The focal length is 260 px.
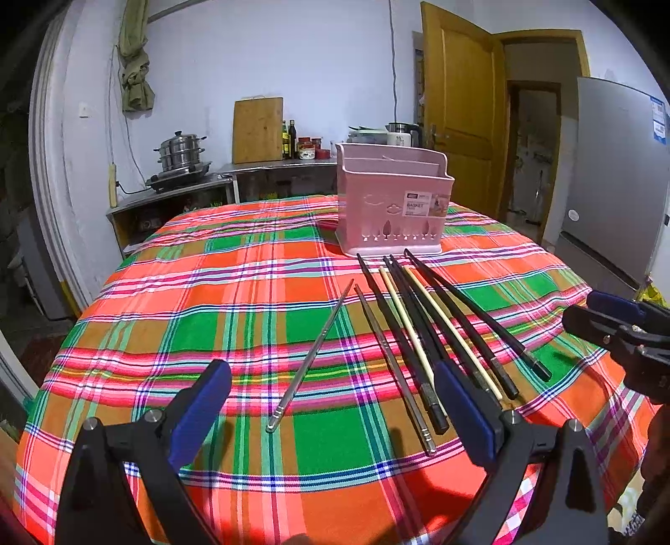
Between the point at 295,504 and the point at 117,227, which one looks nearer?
the point at 295,504

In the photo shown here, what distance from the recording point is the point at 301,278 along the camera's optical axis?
11.01 inches

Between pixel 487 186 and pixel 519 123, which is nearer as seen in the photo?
pixel 487 186

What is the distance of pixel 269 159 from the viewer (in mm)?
1431

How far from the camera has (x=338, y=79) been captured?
1.301m

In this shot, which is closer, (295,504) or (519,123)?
(295,504)

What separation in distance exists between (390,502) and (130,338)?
0.257 m

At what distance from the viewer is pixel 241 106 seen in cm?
124.9

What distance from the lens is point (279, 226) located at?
0.405 metres

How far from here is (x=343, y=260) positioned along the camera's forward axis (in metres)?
0.309

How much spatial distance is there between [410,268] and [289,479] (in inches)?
10.15

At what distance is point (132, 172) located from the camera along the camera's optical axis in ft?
3.717

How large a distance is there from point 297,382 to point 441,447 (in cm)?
10.6

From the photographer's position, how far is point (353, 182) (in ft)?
0.910

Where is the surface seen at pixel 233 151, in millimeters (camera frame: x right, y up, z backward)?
(-622, 867, -1383)

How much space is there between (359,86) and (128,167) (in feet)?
5.216

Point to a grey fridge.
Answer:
[616, 176]

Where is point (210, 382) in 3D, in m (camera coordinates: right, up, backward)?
(-0.047, -0.037, -0.088)
